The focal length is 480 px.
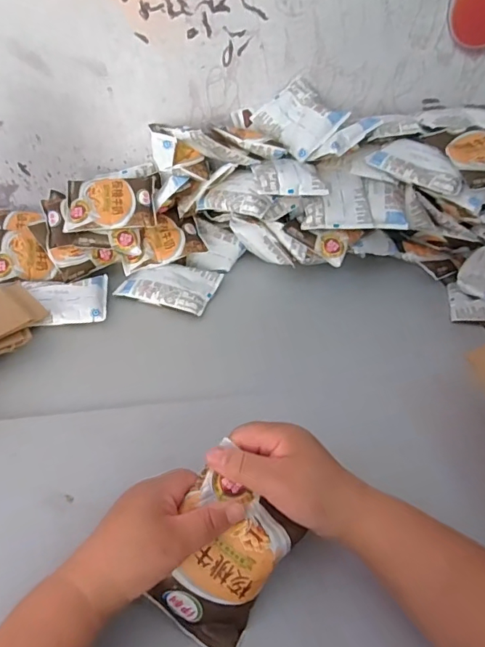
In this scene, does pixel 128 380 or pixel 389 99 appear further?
pixel 389 99

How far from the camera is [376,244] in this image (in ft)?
2.420

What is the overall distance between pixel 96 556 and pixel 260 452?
0.471 ft

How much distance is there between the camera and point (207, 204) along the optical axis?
725 mm

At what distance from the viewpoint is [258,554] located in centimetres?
37.0

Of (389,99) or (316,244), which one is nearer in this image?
(316,244)

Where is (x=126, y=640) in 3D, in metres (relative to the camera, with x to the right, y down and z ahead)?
(-0.085, 0.228, 0.347)

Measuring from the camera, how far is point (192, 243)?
0.708 meters

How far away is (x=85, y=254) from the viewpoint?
2.238 ft

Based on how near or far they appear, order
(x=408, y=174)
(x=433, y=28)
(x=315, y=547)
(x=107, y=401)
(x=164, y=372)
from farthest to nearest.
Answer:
(x=433, y=28) > (x=408, y=174) > (x=164, y=372) > (x=107, y=401) > (x=315, y=547)

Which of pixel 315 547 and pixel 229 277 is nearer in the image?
pixel 315 547

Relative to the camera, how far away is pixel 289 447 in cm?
38.7

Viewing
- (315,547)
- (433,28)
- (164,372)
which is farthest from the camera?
(433,28)

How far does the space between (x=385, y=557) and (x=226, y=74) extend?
66.0cm

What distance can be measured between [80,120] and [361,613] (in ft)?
2.315

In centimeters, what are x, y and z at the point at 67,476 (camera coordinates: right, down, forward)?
(-16.8, 14.6, 45.0)

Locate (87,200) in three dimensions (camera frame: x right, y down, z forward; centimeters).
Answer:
(-22.5, -17.7, 67.2)

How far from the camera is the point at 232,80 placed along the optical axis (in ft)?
2.368

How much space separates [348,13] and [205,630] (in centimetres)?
78.3

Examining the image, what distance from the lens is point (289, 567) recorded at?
16.18 inches

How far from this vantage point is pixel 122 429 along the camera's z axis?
493 mm

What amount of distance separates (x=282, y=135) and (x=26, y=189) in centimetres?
41.4

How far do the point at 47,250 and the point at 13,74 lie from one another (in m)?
0.248
